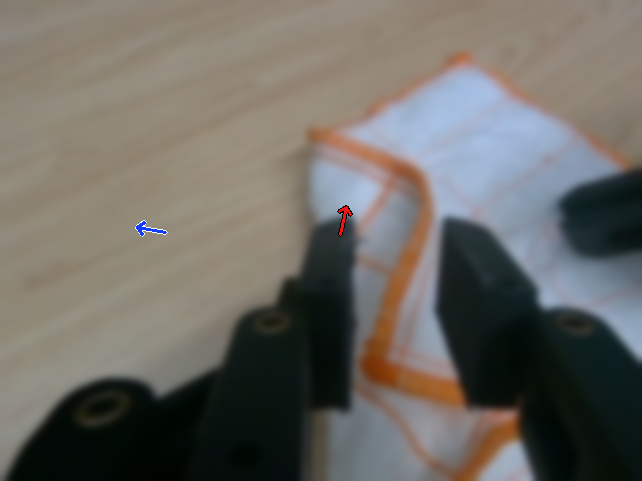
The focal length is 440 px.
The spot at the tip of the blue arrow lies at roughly 197 mm from the camera.
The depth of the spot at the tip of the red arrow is 202 mm.
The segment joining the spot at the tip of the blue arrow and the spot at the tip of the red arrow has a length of 93 mm.
